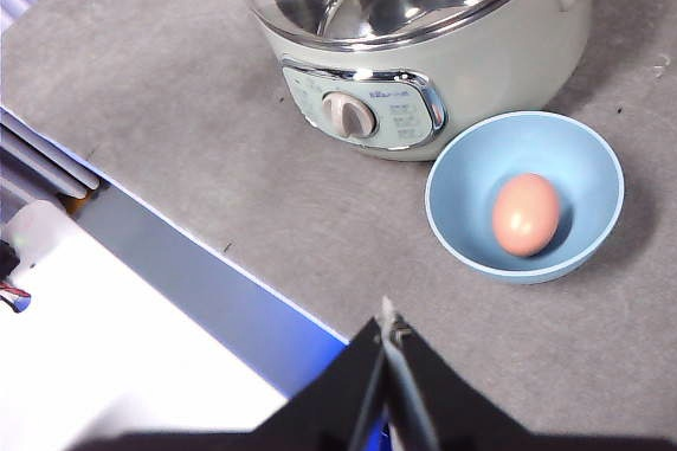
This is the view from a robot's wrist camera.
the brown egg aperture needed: 4.2 cm.
